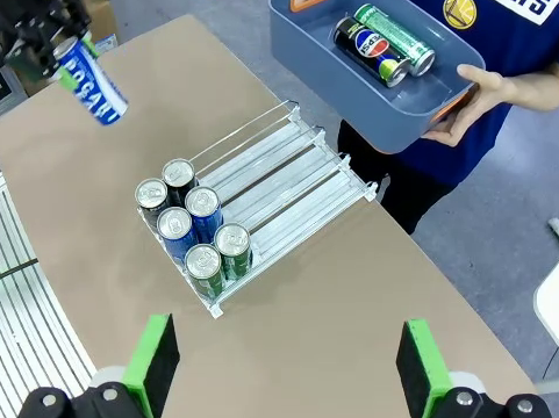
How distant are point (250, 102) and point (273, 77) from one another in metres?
1.249

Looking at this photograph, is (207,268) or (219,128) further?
(219,128)

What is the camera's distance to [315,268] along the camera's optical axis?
0.728 meters

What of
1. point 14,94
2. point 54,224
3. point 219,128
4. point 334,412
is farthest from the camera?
point 14,94

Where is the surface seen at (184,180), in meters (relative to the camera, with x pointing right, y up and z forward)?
(-0.150, 0.045, 0.647)

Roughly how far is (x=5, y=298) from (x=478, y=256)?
179.0 centimetres

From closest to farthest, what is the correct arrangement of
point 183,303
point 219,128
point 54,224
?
point 183,303, point 54,224, point 219,128

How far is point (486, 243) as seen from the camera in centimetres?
177.0

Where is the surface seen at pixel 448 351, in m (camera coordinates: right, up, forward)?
(0.299, -0.252, 0.672)

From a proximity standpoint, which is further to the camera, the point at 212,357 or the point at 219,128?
the point at 219,128

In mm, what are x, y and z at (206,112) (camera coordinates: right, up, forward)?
(-155, 205, 862)

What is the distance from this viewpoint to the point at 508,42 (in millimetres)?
559

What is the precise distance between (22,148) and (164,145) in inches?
13.35

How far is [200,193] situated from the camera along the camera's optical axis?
2.041ft

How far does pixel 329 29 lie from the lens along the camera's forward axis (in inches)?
24.70

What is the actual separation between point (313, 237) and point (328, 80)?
30.0 cm

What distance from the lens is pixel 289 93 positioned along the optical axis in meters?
2.013

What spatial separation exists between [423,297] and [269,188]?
350 mm

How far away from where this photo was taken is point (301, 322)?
68.5cm

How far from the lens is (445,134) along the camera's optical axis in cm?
55.3

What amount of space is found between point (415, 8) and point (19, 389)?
102.6 centimetres

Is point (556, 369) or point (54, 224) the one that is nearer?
point (54, 224)

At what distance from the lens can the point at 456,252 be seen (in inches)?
68.51
